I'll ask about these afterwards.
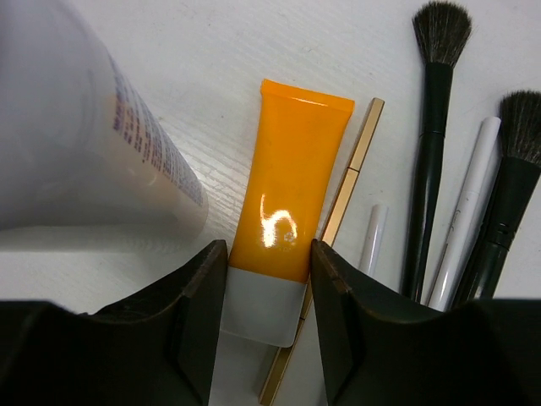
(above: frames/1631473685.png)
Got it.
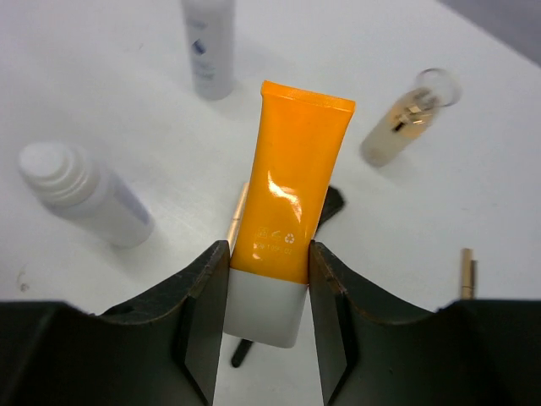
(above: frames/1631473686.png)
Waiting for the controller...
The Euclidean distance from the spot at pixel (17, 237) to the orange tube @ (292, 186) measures 0.290 metres.
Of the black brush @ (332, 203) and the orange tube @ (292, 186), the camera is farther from the black brush.
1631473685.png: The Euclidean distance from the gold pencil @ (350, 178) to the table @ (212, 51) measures 0.095 metres.
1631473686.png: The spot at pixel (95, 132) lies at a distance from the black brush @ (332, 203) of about 0.251 metres.
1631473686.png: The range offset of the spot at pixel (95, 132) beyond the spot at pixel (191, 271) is 0.232 metres.
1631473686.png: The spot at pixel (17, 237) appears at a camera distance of 0.299 metres.
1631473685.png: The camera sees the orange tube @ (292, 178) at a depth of 0.144 metres.
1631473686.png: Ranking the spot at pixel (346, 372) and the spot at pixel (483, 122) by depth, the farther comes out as the spot at pixel (483, 122).
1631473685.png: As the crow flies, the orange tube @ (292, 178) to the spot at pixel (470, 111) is 0.106 metres.
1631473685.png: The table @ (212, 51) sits 0.170 metres from the camera.
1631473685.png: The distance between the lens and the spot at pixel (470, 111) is 0.172 metres.
